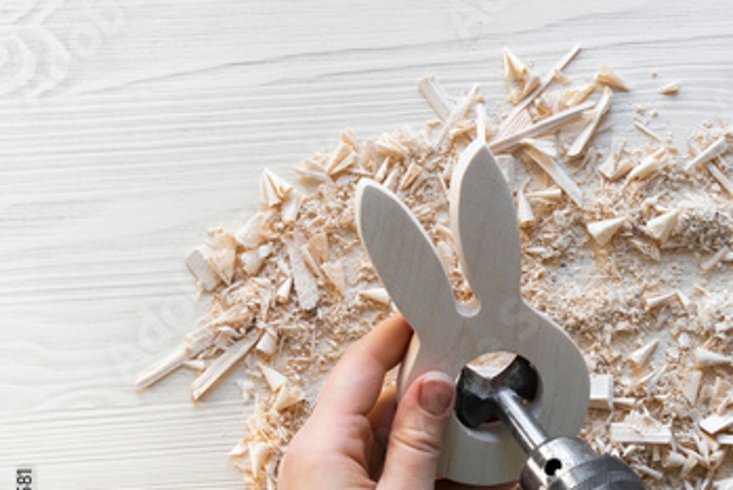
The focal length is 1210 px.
Query: Identify the one closer to the camera: the spot at column 248, row 181 or the wooden bunny cutout at column 479, row 318.
Result: The wooden bunny cutout at column 479, row 318
Query: How far off is the spot at column 5, row 411 from the wooden bunny cutout at column 479, row 318, in cm? A rough figure will do.
Result: Around 26 cm
Query: Is it the case that the spot at column 5, row 411 is closer to the camera than the spot at column 492, row 259? Write 1 for yes and 0 for no.
Result: 0
Query: Range to the spot at column 137, row 223, in cm? A rough figure will do.
Result: Around 61 cm
